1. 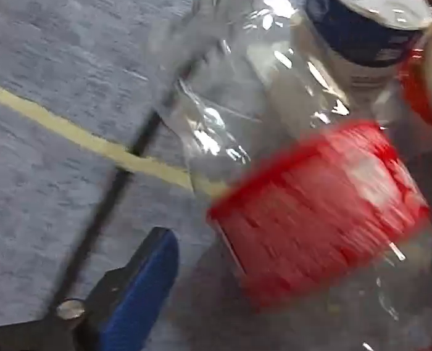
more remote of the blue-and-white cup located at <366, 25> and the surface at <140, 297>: the blue-and-white cup located at <366, 25>
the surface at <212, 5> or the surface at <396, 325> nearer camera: the surface at <396, 325>
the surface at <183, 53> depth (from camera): 0.166 metres
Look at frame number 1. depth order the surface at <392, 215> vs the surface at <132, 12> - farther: the surface at <132, 12>
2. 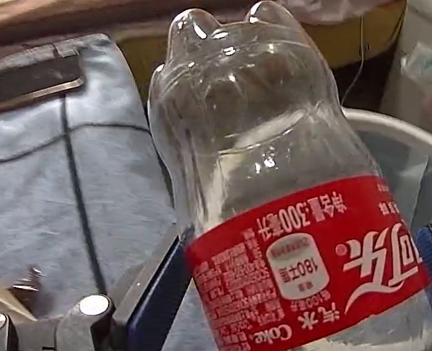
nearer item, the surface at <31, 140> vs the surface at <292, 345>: the surface at <292, 345>
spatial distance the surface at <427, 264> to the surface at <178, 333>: 0.154 metres
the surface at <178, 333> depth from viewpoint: 0.208 metres
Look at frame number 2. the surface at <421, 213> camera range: 0.340 metres
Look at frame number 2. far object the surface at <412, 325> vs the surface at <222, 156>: the surface at <222, 156>
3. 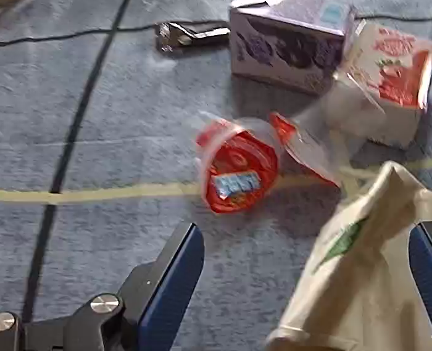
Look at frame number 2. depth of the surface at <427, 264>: 0.096 metres
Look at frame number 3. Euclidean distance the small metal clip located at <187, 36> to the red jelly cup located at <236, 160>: 0.129 metres
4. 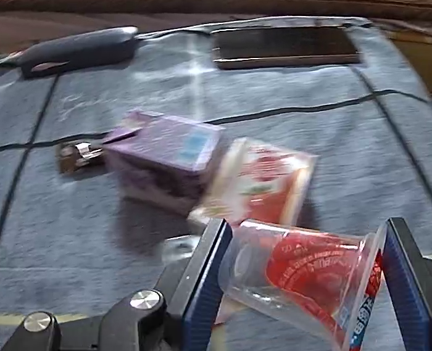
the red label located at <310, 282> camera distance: 0.095 metres
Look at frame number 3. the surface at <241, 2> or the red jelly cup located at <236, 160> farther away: the surface at <241, 2>
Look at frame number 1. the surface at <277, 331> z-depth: 0.119 metres
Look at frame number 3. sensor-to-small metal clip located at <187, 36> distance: 0.255 metres
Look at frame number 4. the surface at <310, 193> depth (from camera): 0.245 metres
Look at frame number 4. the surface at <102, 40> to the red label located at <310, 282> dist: 0.365 metres
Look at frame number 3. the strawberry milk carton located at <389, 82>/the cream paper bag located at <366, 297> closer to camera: the cream paper bag
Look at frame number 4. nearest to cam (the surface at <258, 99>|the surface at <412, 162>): the surface at <412, 162>
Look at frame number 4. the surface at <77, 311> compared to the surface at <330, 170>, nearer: the surface at <77, 311>
